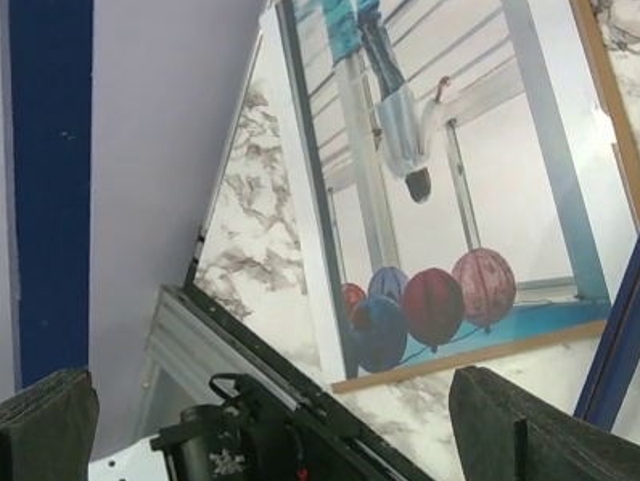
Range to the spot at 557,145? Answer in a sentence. It's about 45.5 cm away.
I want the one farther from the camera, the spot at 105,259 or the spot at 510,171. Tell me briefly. the spot at 105,259
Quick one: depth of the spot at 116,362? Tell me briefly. Depth: 79.8 cm.
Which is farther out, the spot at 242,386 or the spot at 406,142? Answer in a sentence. My answer is the spot at 242,386.
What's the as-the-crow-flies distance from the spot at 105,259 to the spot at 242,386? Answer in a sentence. The distance is about 22.5 cm.
